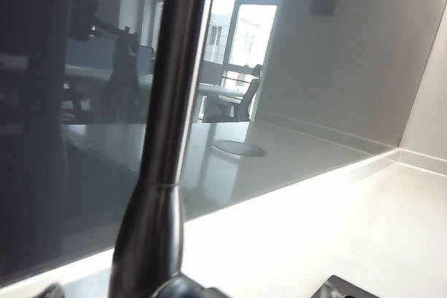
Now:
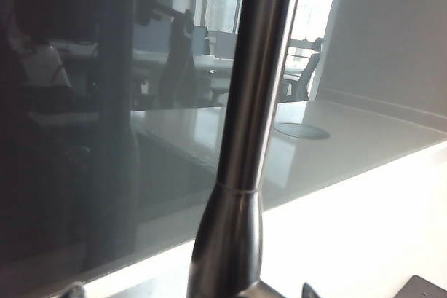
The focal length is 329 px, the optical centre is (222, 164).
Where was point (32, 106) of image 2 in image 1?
out of view
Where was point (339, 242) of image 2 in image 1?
[265, 248]
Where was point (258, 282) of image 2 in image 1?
[178, 273]
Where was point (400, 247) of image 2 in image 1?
[317, 251]
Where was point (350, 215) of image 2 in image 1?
[276, 224]
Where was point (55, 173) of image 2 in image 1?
out of view
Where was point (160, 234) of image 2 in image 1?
[84, 239]
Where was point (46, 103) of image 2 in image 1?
out of view
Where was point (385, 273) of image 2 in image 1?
[304, 274]
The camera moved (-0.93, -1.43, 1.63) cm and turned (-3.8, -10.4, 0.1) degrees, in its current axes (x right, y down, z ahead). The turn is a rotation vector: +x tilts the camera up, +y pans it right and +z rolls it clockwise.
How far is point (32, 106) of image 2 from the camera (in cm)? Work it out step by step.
Match in image 1: out of view, so can't triangulate
Estimated depth: about 15.9 cm
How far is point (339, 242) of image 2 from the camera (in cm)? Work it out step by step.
Match in image 1: (265, 248)
Lens distortion: small
With the camera's turn undone = (265, 248) rotated by (3.8, 10.4, -0.1) degrees = (327, 228)
Parallax in y = 228 - 242 = -14 px
Pixels from centre = 228 - 164 = 64 px
Depth = (focal length * move down - pixels from centre * move ahead) / parallax = (329 * (-1.43) - 64 * 1.63) / (-14) = (-470.47 - 104.32) / (-14) = -574.79 / (-14) = 41.1 cm
